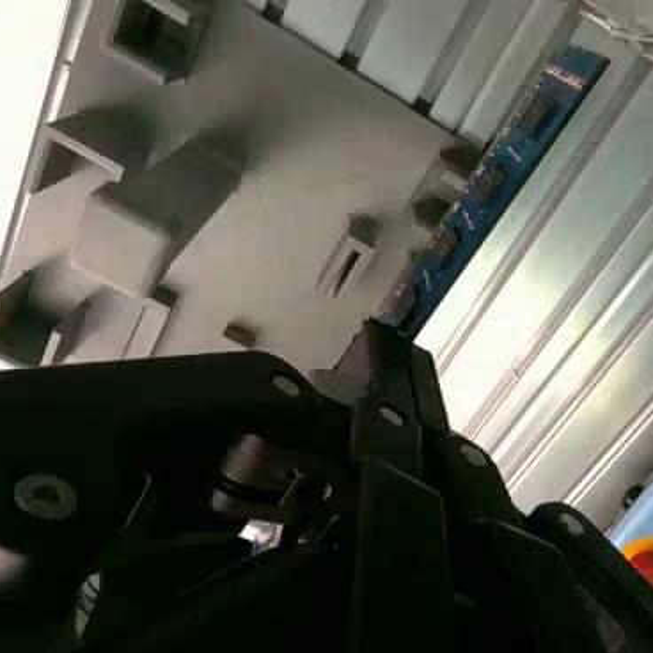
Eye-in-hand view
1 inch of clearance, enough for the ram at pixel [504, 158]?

Yes.

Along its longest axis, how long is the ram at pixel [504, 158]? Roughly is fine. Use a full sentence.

End to end, the ram at pixel [504, 158] spans about 3 inches.

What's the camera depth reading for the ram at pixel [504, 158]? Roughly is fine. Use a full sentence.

The distance from the camera to the ram at pixel [504, 158] is 6 inches.

